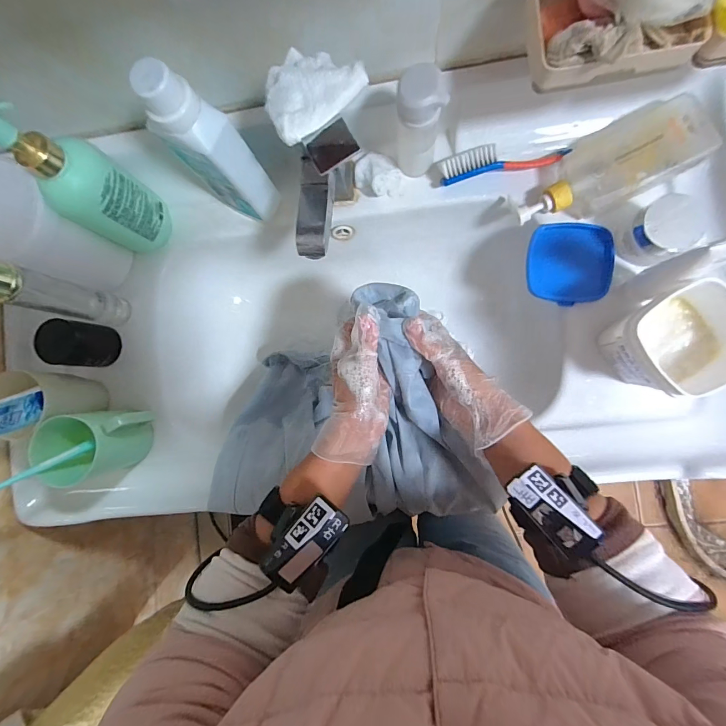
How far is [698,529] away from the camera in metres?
1.173

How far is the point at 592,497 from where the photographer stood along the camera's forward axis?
0.313 meters

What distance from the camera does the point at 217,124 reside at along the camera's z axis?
335 mm

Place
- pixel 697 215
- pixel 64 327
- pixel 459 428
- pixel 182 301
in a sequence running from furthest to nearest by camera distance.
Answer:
1. pixel 182 301
2. pixel 64 327
3. pixel 697 215
4. pixel 459 428

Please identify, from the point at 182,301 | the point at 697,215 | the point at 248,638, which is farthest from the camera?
the point at 182,301

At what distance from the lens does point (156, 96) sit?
0.963ft

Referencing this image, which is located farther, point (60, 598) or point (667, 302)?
point (60, 598)

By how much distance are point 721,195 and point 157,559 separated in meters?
1.028

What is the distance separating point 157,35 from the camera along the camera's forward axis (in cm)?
35.5

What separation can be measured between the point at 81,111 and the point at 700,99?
2.237 ft

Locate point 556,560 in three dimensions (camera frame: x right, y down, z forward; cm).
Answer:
(15.6, 15.9, 29.4)

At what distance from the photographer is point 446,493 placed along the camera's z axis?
0.416 metres

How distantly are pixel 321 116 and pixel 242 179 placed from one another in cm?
13.1

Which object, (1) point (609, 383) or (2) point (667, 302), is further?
(1) point (609, 383)

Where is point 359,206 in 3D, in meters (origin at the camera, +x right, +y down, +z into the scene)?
(-0.005, -0.208, 0.489)

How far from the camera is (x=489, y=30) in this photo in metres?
0.369

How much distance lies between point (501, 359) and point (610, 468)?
0.188m

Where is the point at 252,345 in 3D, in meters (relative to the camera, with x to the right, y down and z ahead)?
(-0.178, -0.028, 0.593)

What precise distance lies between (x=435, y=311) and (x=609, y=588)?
0.409 m

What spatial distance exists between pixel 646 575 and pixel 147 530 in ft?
2.573

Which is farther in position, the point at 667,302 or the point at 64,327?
the point at 64,327

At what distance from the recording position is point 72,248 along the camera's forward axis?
431 mm

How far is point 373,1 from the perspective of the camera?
33.3cm
